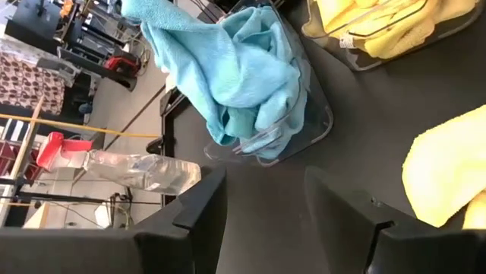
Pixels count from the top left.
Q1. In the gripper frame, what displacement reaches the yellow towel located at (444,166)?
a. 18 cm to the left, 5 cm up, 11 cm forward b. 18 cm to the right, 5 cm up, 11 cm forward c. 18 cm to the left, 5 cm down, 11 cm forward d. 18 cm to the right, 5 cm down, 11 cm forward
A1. d

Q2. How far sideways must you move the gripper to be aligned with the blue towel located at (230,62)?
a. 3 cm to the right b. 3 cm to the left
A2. b

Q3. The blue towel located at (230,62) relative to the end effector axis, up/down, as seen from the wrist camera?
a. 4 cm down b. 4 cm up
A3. b

